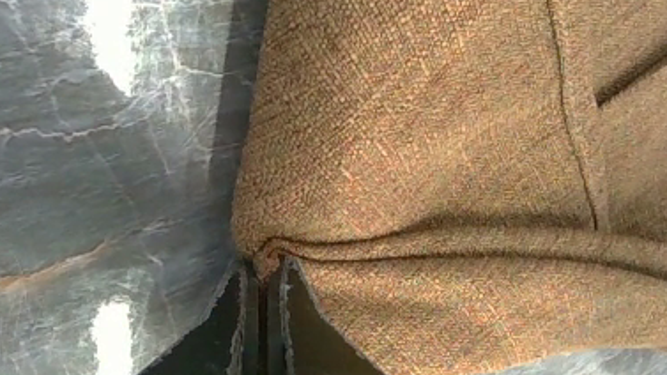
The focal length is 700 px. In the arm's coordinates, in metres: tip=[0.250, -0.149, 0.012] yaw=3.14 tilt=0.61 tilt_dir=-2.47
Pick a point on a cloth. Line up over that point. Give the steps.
Cloth: at (544, 80)
Going straight down, the gripper lands at: (250, 258)
Offset right in the picture ≈ 0.074 m
Offset up in the picture ≈ 0.031 m
Picture right, in the arm's axes = (cos(yaw), sin(yaw)) = (cos(3.14), sin(3.14)) = (-1.000, 0.002)
Picture up, in the arm's axes = (-sin(yaw), cos(yaw)) = (-0.002, -1.000)
Move = offset right · picture right + offset up · picture up = 0.074 · (-1.000, 0.002) + 0.031 · (-0.002, -1.000) = (-0.074, -0.031) m
Goal = tip + move = (0.250, -0.149) + (-0.074, -0.031) = (0.176, -0.180) m
Length of the move = √((-0.074)² + (-0.031)²) = 0.080 m
Lined up before the move (within 0.02 m)? 0.080 ≥ 0.02, so no
